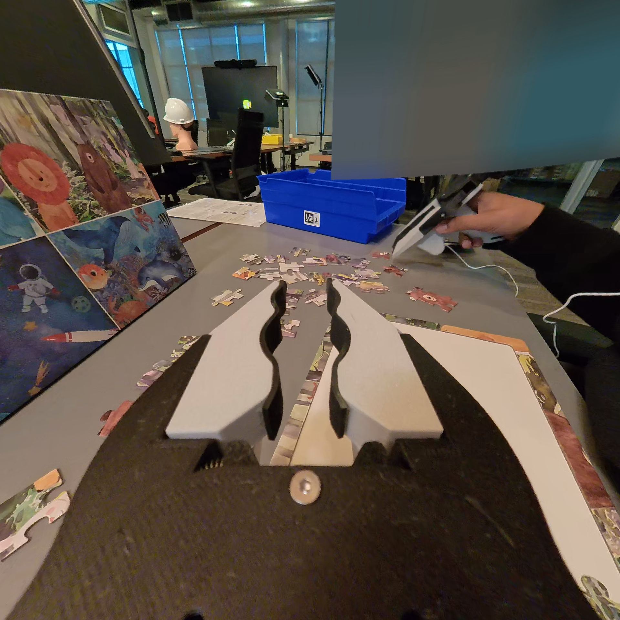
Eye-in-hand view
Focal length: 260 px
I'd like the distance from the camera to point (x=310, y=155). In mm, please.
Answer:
About 1693mm.
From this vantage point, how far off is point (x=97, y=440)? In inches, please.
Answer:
About 7.4in.
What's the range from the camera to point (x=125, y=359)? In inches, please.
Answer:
About 10.1in.
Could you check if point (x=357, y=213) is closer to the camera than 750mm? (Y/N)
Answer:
Y.
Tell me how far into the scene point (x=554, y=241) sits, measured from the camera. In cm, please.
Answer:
About 34.9cm.
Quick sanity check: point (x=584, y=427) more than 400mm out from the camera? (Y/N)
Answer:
N.
